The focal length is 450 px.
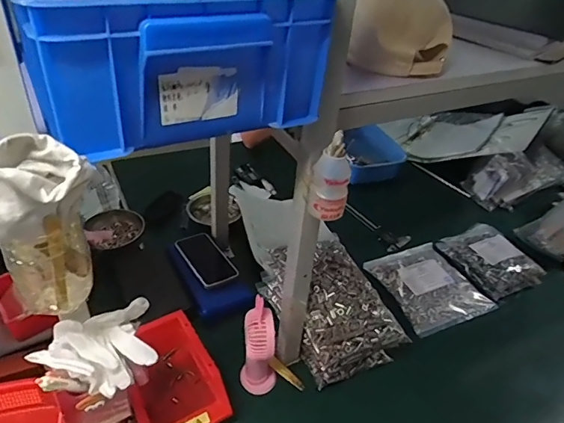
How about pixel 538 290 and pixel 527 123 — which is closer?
pixel 538 290

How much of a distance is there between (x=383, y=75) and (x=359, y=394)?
487 mm

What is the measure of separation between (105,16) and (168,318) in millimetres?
531

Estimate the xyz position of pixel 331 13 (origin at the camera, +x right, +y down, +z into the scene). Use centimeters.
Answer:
(4.5, -18.0, 40.7)

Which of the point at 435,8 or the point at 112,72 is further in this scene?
the point at 435,8

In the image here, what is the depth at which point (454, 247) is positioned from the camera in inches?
38.53

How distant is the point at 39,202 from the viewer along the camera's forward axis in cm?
33.0

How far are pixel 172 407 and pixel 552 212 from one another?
2.957 ft

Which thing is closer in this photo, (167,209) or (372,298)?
(372,298)

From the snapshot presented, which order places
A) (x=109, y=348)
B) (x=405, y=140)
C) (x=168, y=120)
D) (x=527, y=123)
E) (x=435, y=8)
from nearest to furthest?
(x=168, y=120) < (x=109, y=348) < (x=435, y=8) < (x=527, y=123) < (x=405, y=140)

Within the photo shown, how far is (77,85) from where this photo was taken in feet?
1.11

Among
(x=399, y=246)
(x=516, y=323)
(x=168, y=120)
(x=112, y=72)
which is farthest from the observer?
(x=399, y=246)

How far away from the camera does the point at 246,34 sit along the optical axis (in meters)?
0.37

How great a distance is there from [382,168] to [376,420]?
69.5cm

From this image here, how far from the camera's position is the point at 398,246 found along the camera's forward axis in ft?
3.40

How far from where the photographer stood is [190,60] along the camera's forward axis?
365mm

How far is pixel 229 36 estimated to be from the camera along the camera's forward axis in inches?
14.16

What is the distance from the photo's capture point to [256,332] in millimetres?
661

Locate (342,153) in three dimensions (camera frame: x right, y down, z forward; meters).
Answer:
(0.066, -0.064, 0.495)

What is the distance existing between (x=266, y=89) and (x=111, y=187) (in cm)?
83.4

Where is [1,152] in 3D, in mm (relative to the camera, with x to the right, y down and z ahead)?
(-193, -40, 310)

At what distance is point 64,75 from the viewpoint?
1.086ft

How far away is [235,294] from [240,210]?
0.28 meters
